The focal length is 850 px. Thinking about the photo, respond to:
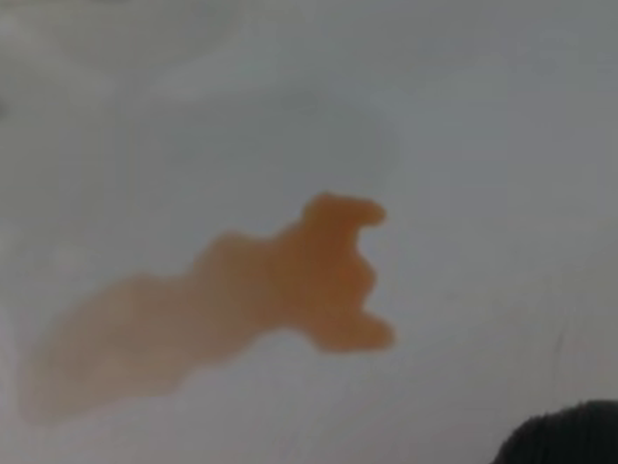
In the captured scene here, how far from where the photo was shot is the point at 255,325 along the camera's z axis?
0.27 metres

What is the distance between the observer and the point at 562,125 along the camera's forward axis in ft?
0.98

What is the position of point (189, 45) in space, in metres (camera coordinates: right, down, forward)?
(-0.048, -0.075, 0.340)

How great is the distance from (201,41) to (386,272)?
132mm

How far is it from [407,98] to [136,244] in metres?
0.11

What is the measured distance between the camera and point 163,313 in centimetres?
27.0

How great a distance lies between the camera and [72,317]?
0.893 ft

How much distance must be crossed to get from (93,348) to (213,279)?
0.04 metres

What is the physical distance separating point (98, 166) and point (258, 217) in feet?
0.21

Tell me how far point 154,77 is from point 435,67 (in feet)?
0.36

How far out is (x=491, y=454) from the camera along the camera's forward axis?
23.4 cm

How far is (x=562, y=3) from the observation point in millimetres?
335

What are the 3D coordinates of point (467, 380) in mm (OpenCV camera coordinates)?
(46, 43, 248)

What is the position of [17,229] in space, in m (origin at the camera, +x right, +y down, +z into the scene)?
(-0.099, -0.001, 0.294)

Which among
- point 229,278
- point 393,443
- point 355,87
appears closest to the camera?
point 393,443

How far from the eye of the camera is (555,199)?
28.1 cm

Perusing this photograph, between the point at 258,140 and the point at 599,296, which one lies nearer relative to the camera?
the point at 599,296

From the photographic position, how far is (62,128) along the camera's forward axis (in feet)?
1.05

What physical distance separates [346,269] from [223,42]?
0.12 metres

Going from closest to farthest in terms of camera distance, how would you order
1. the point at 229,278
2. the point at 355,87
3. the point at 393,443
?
the point at 393,443, the point at 229,278, the point at 355,87

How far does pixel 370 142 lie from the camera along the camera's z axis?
0.30m

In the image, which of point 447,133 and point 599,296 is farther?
point 447,133

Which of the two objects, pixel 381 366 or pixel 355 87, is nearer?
pixel 381 366
